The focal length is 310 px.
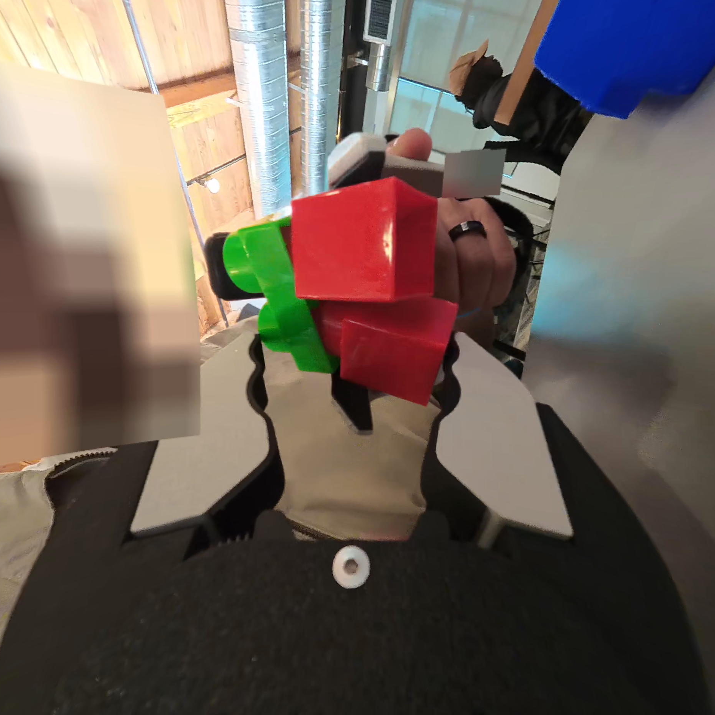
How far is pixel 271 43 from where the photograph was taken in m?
2.286

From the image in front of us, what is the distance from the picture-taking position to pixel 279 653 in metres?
0.041

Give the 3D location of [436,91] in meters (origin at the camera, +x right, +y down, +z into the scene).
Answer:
(1.073, -3.661, 4.195)

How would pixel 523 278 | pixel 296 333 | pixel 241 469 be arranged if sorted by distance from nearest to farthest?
pixel 241 469 < pixel 296 333 < pixel 523 278

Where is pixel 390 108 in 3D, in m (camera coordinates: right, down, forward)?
(0.467, -3.675, 4.486)

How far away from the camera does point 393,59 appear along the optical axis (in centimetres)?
368.1

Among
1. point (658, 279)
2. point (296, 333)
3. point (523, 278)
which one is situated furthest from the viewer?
point (523, 278)

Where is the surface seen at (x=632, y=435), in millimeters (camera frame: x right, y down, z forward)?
(103, 29, 117)

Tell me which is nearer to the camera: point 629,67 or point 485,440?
point 485,440

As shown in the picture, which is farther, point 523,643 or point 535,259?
point 535,259

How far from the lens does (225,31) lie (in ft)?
8.472

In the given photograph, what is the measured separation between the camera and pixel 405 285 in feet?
0.302

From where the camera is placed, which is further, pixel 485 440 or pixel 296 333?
pixel 296 333

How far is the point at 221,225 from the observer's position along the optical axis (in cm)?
342.8

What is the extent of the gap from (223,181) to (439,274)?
12.793 feet

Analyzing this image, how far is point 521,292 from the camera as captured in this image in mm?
3436

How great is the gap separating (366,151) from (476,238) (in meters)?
0.107

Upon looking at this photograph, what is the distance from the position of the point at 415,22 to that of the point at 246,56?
2943mm

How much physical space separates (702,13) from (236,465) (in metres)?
0.340

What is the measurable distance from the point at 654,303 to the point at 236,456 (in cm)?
18.3

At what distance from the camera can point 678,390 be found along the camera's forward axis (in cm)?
10.7

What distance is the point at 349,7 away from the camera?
332.1cm

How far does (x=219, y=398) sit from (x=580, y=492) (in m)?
0.090
